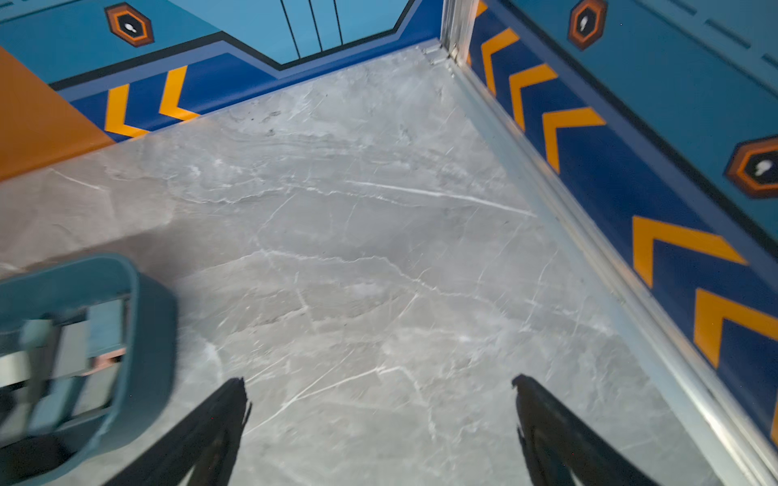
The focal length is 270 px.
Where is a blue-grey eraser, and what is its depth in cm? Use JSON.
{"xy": [103, 314], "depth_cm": 26.0}
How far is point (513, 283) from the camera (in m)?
0.282
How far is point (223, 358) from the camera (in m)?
0.272
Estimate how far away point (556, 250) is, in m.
0.294
